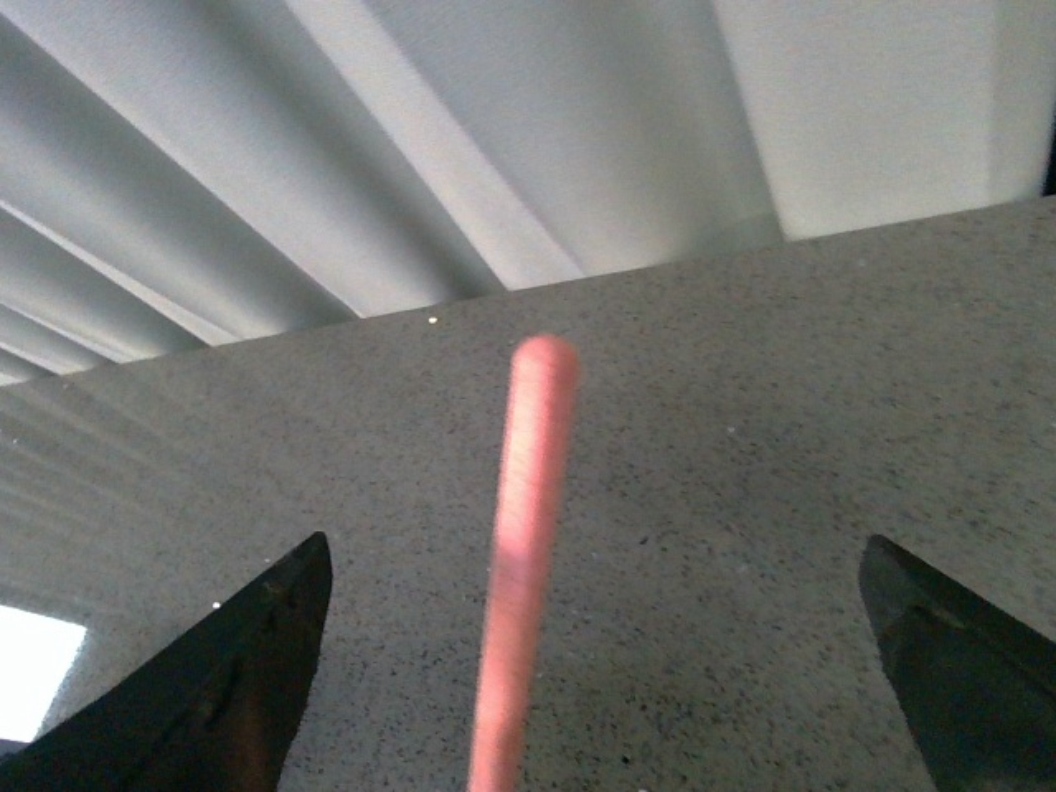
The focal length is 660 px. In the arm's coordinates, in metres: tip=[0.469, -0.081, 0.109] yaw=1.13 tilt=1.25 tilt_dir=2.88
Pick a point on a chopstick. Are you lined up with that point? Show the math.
Chopstick: at (525, 546)
Spot straight below the gripper: (580, 551)
Offset right in the picture: about -0.007 m
Offset up in the picture: about 0.000 m
Picture right, in the arm's axes = (cos(yaw), sin(yaw)) = (cos(1.13), sin(1.13)) = (0.427, 0.904)
Picture up, in the arm's axes = (-sin(yaw), cos(yaw)) = (-0.904, 0.427)
Move = offset right * picture right + offset up * picture up = -0.007 * (0.427, 0.904) + 0.000 * (-0.904, 0.427) = (-0.003, -0.006) m
Goal = tip + move = (0.469, -0.081) + (-0.003, -0.006) = (0.466, -0.087) m
Distance to move = sqrt((-0.003)^2 + (-0.006)^2) = 0.007 m
Lined up (within 0.02 m)? 0.007 < 0.02, so yes
